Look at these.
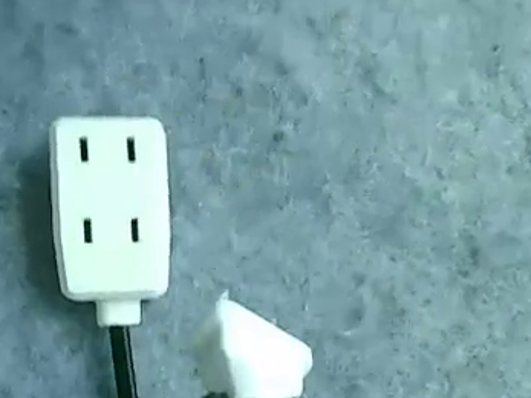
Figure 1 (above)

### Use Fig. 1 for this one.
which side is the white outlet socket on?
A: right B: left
B

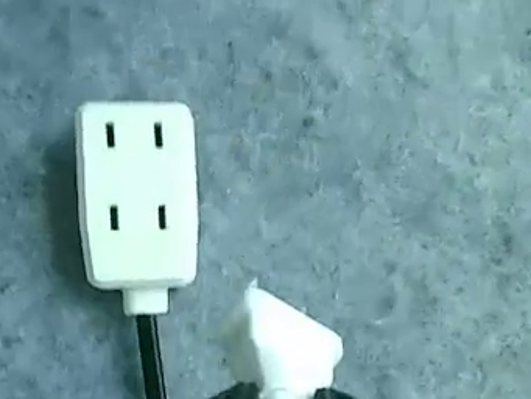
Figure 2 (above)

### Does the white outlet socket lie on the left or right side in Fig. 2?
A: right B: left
B

